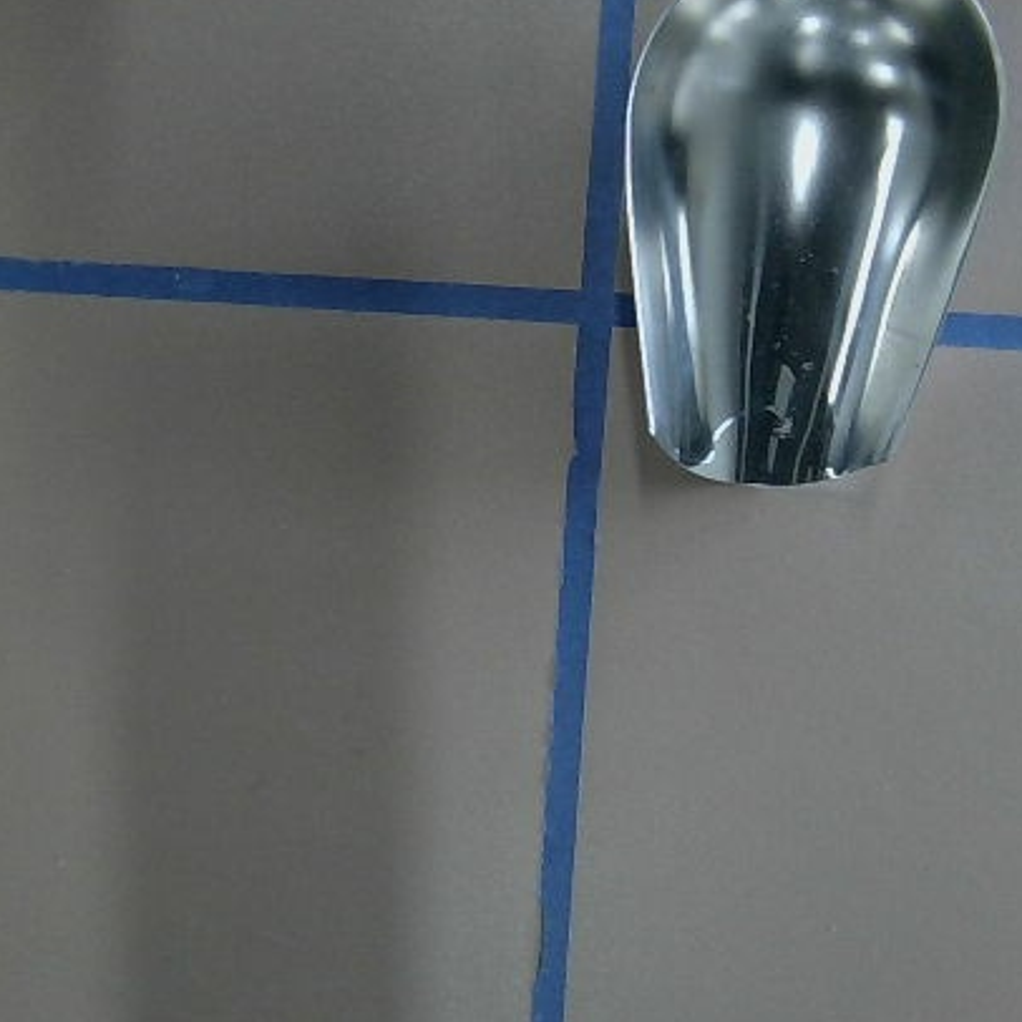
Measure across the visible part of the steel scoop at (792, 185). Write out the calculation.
Actual span ≈ 9.3 cm
Edges: (625, 185), (985, 185)
Span in the image = 985 - 625 = 360 px
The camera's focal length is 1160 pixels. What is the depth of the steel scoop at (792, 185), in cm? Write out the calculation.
Depth = focal length · actual span / span in the image = 1160 · 9.3 / 360 = 30.0 cm
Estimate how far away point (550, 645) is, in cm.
35.0
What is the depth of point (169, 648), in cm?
35.3
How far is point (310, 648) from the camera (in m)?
0.352
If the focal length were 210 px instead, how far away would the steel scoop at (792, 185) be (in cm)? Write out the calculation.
Depth = focal length · actual span / span in the image = 210 · 9.3 / 360 = 5.4 cm
